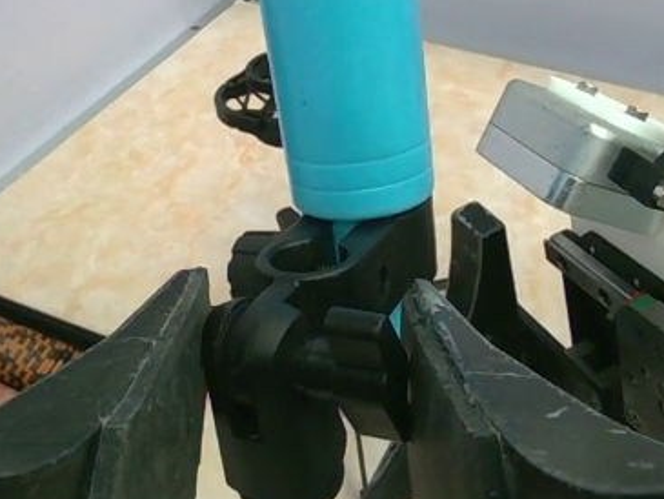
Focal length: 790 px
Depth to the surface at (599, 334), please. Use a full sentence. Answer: As far as I can tell, the surface at (599, 334) is 0.274 m from the camera.
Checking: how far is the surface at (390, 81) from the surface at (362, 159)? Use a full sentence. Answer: The surface at (362, 159) lies at a distance from the surface at (390, 81) of about 0.015 m.
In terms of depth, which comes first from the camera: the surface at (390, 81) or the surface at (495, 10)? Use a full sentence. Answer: In the comparison between the surface at (390, 81) and the surface at (495, 10), the closer to the camera is the surface at (390, 81).
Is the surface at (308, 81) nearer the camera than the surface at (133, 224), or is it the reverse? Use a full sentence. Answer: Out of the surface at (308, 81) and the surface at (133, 224), closest to the camera is the surface at (308, 81).
